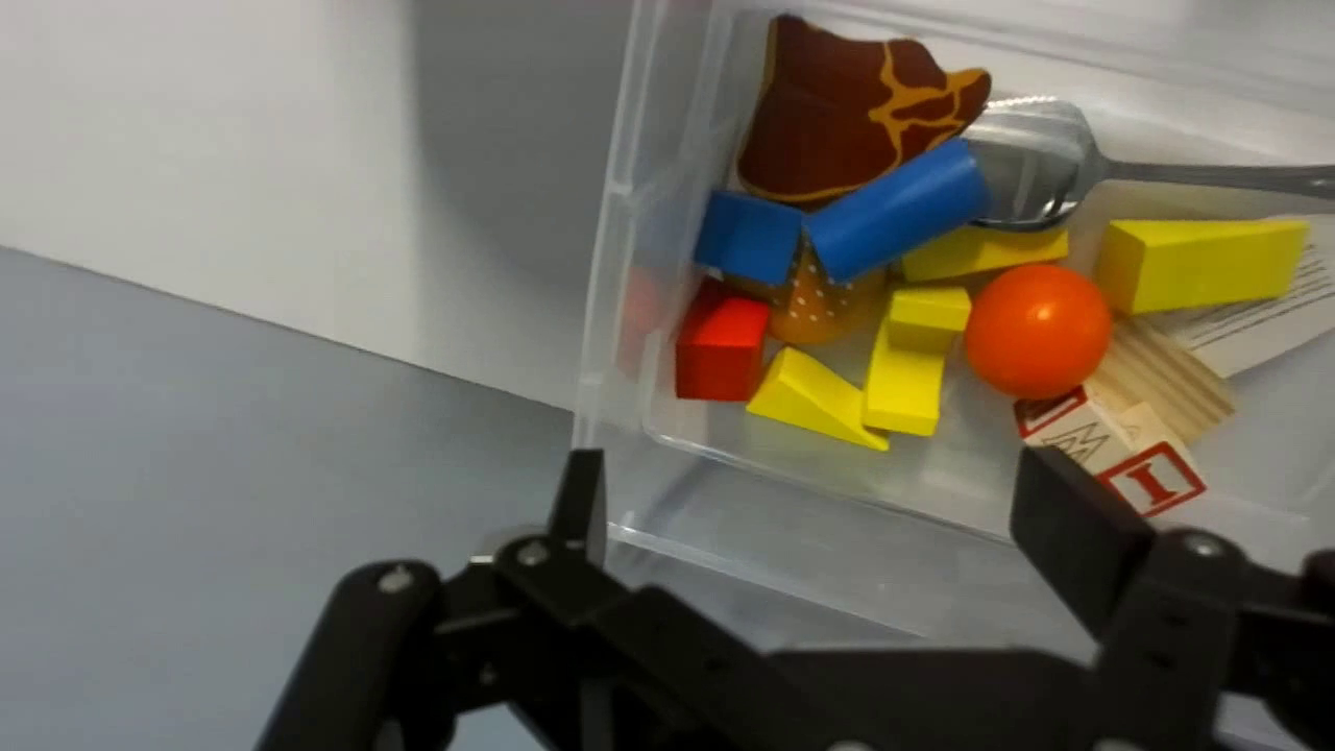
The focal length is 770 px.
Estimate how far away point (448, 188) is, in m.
0.360
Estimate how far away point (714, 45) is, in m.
0.238
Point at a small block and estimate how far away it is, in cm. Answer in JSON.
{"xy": [804, 397], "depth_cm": 32.3}
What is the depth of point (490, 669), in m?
0.115
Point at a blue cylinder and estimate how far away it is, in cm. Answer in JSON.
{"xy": [924, 199], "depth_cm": 26.0}
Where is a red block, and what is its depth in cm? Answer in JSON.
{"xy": [721, 340], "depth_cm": 30.1}
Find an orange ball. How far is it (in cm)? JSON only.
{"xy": [1040, 319], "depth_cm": 27.7}
